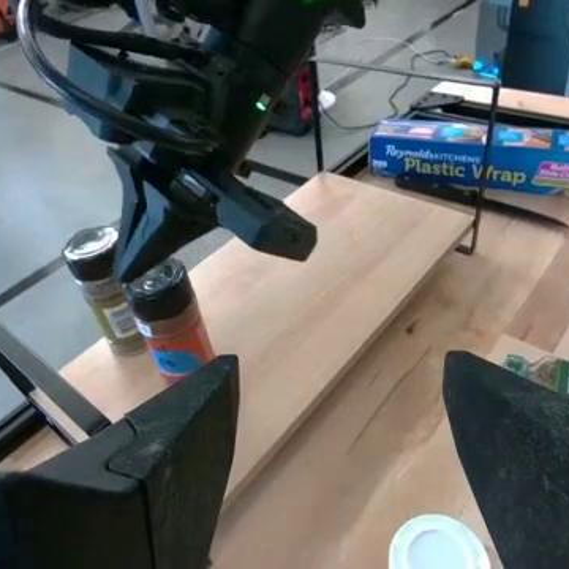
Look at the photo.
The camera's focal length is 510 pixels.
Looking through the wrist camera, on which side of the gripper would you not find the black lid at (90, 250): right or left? right
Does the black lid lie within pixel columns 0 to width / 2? yes
